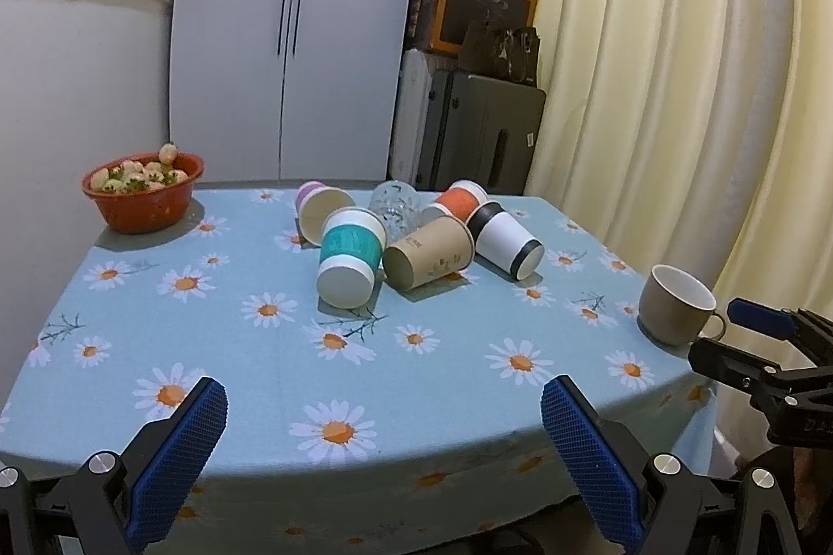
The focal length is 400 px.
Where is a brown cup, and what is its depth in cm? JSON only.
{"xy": [430, 253], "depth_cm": 41.8}
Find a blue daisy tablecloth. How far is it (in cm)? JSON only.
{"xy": [270, 356], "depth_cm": 32.3}
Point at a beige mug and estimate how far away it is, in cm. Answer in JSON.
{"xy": [677, 305], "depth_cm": 36.1}
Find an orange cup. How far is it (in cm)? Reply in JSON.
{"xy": [459, 202], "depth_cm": 53.3}
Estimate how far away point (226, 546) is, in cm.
27.0
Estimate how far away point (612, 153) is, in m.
1.082
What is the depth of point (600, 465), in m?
0.074
